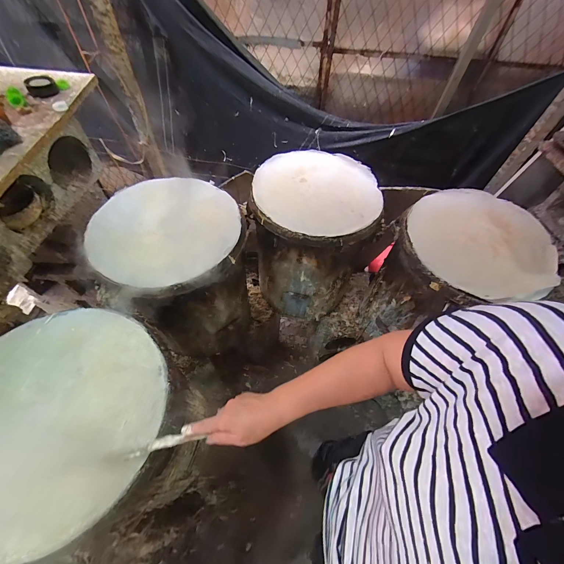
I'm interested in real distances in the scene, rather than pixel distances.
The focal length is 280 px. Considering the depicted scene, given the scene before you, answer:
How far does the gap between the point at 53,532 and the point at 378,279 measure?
0.909m

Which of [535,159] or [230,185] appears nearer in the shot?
[535,159]

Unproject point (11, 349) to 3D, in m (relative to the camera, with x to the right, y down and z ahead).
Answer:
(-0.495, 0.124, 0.512)

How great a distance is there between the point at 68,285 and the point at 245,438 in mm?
1002

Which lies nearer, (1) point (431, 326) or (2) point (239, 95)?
(1) point (431, 326)

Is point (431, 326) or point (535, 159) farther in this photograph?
point (535, 159)

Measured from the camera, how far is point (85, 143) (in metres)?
0.809

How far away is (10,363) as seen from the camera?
0.489m

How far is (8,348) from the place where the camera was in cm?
51.7

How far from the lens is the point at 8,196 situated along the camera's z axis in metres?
0.664

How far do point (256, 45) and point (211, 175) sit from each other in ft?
2.224

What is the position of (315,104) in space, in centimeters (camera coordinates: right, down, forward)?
(17.5, -92.7, 145.8)

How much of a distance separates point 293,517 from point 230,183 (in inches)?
52.96

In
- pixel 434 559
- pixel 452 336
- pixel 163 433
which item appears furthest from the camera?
pixel 163 433

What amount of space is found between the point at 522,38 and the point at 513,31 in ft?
0.185

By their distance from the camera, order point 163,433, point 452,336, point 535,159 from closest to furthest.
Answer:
1. point 452,336
2. point 163,433
3. point 535,159

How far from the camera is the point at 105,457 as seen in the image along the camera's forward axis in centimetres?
42.8

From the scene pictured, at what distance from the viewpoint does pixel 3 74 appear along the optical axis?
800 millimetres

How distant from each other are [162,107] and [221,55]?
402 mm

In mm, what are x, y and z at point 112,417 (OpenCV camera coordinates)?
(-279, 223, 461)

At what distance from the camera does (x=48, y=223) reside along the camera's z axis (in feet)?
2.509

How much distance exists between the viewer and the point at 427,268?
0.674 meters

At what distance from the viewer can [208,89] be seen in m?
1.277
